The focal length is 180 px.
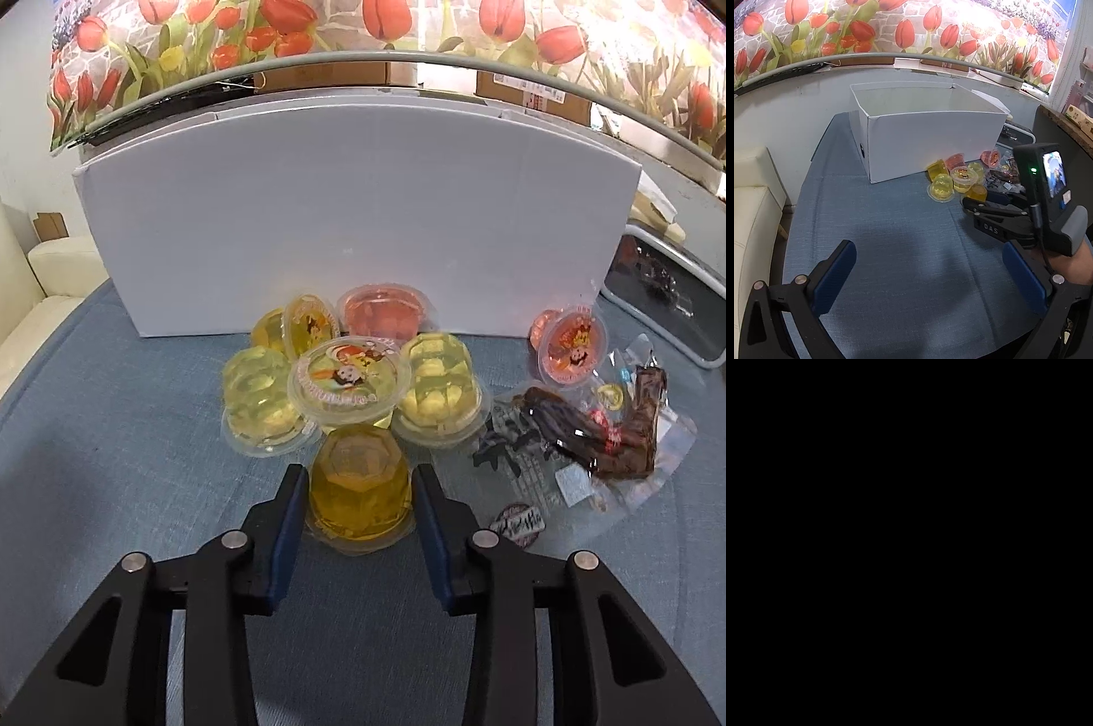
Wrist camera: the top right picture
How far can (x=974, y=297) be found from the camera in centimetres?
17.4

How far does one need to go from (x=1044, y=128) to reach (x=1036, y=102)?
0.636 ft

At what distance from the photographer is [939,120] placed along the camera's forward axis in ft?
0.858

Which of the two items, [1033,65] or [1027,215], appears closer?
[1027,215]

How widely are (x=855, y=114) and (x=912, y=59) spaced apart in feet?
2.100

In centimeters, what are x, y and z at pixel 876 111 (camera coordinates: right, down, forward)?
(-9.4, -17.0, 41.1)

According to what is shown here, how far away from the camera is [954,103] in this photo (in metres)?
0.467

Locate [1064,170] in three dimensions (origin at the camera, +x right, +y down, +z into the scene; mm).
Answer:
(172, -14, 149)

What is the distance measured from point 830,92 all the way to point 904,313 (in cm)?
63.6

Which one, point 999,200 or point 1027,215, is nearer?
point 1027,215

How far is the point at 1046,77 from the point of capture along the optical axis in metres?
0.575

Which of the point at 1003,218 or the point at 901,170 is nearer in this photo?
the point at 1003,218

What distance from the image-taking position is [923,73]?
52.8 cm

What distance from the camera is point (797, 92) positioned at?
0.477 m

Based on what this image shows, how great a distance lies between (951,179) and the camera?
28.6cm

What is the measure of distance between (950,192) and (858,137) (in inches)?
7.34

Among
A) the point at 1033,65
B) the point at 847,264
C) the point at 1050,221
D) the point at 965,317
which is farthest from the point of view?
the point at 1033,65

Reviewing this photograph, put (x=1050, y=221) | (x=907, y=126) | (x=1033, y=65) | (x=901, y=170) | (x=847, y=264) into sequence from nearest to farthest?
(x=847, y=264), (x=1050, y=221), (x=907, y=126), (x=901, y=170), (x=1033, y=65)

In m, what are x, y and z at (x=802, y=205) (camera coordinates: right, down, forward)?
(-0.182, 0.039, 0.246)

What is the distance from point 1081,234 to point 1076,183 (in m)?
1.351

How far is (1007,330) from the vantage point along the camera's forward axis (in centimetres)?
13.7

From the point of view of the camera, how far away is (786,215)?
0.838m

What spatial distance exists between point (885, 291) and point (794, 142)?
0.687 m
